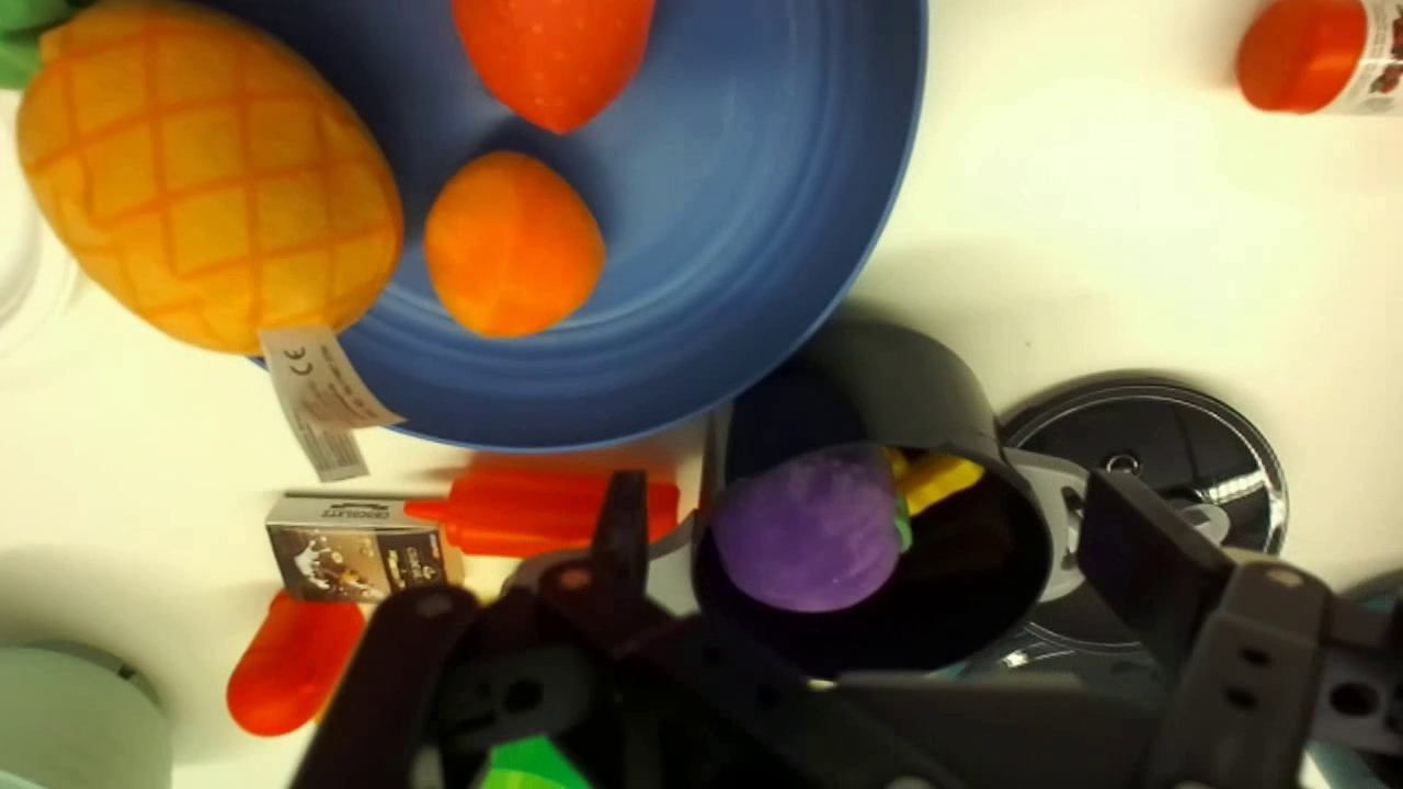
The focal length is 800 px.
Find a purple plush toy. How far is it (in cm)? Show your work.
Pixel: (811, 533)
Opposite edges: (719, 560), (897, 512)
Size in pixels = √((897 − 719)² + (560 − 512)²) = 184 px
Actual size ≈ 6.2 cm
Distance = focal length × actual size / size in pixels = 800 × 6.2 / 184 = 27.0 cm
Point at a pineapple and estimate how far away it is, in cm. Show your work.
Pixel: (207, 186)
Opposite edges: (107, 291), (299, 59)
Size in pixels = √((299 − 107)² + (291 − 59)²) = 301 px
Actual size ≈ 7.8 cm
Distance = focal length × actual size / size in pixels = 800 × 7.8 / 301 = 20.7 cm
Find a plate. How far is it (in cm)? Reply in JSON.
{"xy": [845, 166], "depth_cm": 25.3}
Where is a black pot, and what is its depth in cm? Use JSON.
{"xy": [911, 384], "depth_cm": 25.7}
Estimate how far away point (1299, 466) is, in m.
0.339
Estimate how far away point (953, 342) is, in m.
0.308
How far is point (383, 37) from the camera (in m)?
0.247
